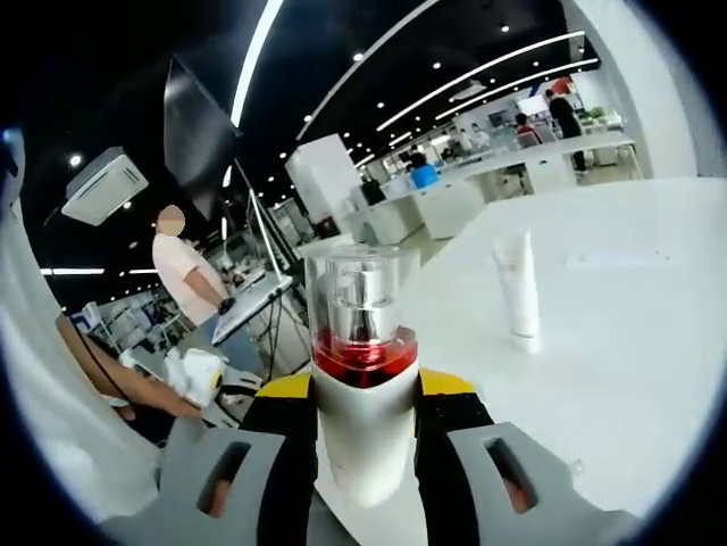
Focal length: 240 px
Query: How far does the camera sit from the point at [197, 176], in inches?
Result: I'd estimate 24 in.
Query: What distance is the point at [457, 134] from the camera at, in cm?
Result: The camera is 486 cm from the point at [457, 134].
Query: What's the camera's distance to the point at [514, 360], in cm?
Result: Looks like 28 cm.
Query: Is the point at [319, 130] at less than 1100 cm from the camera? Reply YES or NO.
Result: YES
